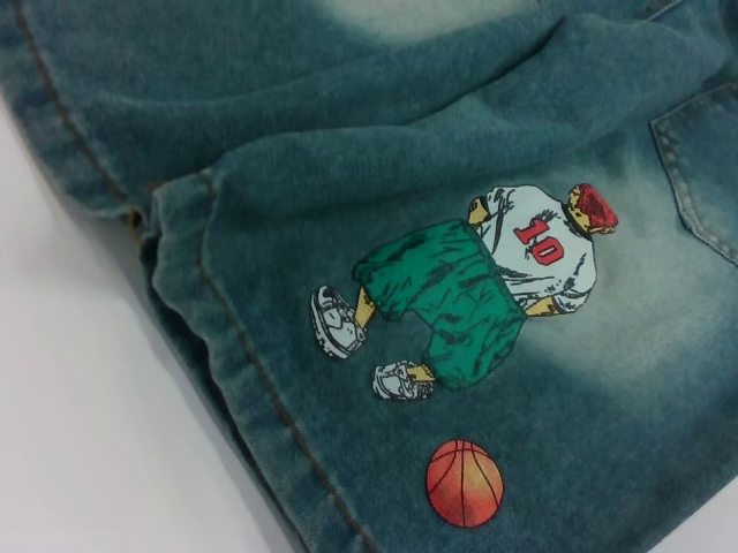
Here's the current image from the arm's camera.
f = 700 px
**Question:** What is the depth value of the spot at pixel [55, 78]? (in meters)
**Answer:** 0.225 meters

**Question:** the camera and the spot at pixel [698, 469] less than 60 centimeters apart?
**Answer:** yes

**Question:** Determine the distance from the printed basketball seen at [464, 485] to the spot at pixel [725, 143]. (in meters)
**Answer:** 0.262 meters

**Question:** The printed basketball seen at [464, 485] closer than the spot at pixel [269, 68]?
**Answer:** yes

